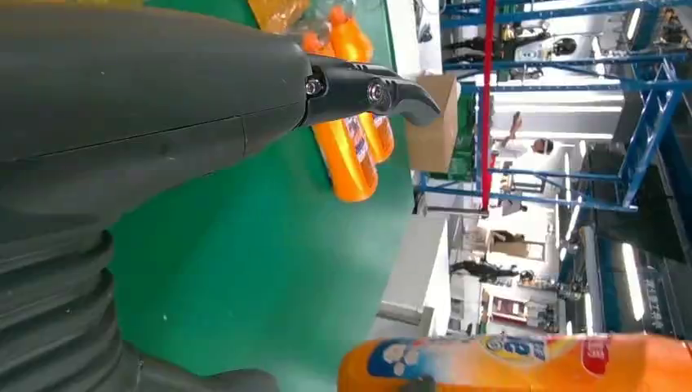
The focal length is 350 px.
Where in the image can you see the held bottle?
(522, 363)

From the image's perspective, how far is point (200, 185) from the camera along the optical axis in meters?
0.34
